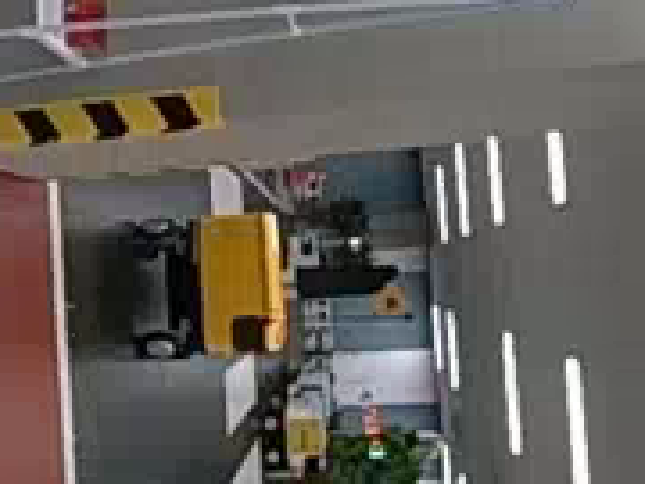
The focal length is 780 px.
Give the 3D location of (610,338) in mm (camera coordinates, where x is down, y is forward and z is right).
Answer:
(637, 5515, 1837)

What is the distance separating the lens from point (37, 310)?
2.774 metres

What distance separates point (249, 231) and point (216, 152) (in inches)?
62.31

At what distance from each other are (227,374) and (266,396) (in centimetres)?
256.1

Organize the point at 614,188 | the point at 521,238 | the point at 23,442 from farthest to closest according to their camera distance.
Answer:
the point at 521,238, the point at 614,188, the point at 23,442

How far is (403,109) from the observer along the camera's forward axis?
2112mm

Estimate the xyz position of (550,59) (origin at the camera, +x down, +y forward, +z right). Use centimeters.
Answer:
(-41.9, 191.9, 50.6)

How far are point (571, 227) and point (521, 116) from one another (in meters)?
3.970

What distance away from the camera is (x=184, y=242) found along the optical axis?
4105 mm

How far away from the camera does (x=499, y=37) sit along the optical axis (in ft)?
6.326

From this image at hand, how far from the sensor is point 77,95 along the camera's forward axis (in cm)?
195.3

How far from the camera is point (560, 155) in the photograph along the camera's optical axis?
6256 millimetres

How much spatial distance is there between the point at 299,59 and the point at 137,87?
41.4 centimetres

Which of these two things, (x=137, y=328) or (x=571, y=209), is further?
(x=571, y=209)

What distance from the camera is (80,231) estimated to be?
10.767 ft

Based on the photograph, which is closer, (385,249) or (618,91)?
(618,91)

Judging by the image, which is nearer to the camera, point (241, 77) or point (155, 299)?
point (241, 77)

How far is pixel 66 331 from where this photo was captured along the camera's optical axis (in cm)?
303.0

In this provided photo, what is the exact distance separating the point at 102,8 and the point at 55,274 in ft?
4.637

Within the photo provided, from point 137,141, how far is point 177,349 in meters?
2.048

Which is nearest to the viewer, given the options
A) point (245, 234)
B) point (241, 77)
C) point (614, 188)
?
point (241, 77)

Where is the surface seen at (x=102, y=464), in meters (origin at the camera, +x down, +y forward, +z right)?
(1.000, 3.353, -0.986)

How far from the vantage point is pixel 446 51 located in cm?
193.3
